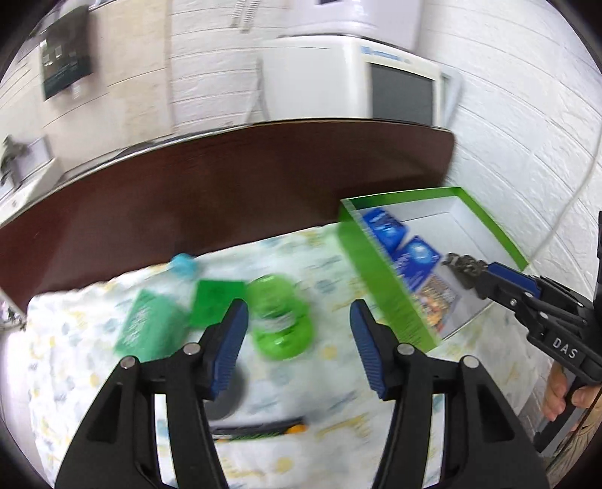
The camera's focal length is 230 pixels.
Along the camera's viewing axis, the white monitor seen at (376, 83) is 9.7 in out.
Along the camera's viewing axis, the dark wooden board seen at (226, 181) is 8.5 in out.
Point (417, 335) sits 7.6 in from the camera.
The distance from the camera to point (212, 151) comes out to 7.4 in.
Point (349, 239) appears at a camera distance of 11.6 in.
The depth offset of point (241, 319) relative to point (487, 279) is -1.5 in.
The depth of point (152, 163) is 6.6 in.
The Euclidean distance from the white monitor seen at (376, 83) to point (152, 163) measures 11.5 in.
